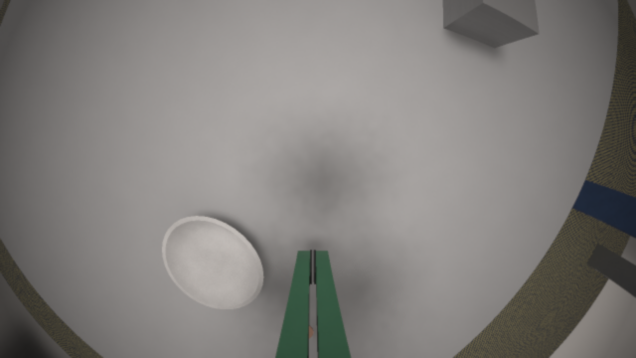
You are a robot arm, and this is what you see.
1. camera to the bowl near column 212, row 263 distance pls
162mm.
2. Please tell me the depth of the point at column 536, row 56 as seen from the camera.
134mm.
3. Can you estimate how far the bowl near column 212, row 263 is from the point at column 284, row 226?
63mm.
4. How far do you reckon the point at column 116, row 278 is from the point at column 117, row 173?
113mm.
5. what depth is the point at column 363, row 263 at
168mm.
